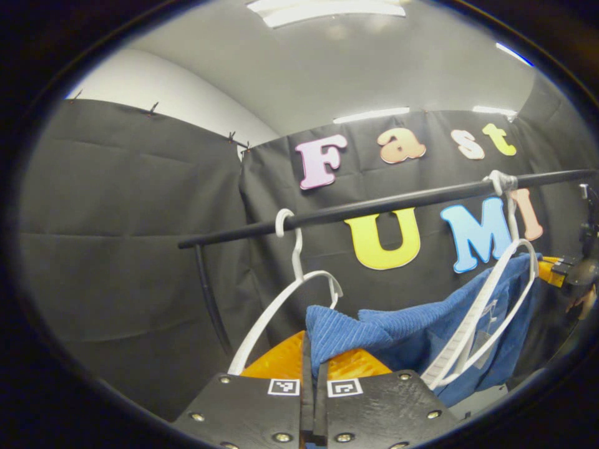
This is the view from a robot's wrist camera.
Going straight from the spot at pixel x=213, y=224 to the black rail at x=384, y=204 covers 0.840 metres.
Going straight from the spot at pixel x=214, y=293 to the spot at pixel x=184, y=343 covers 0.298 metres.
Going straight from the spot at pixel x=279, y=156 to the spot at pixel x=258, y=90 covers 1.526 metres.
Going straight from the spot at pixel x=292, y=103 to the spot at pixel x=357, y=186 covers 1.977 metres.
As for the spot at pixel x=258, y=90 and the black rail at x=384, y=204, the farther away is the spot at pixel x=258, y=90.
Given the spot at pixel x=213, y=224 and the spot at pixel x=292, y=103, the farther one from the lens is the spot at pixel x=292, y=103.
